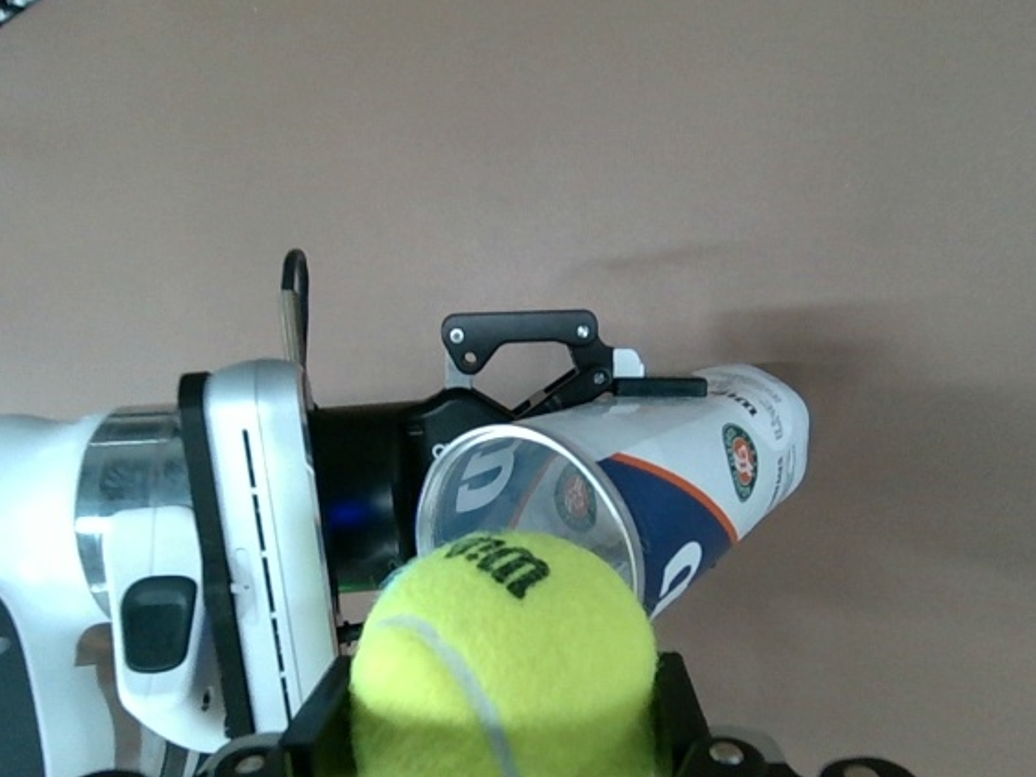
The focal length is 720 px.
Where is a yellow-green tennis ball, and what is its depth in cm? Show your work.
Position in the image: (506, 656)
Edges: (353, 698), (650, 698)
Apparent size = 650 - 353 = 297 px
Actual size ~ 5.3 cm
Distance = focal length * actual size / apparent size = 720 * 5.3 / 297 = 12.8 cm
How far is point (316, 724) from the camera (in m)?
0.12
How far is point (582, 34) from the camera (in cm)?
38.6
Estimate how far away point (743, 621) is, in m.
0.39
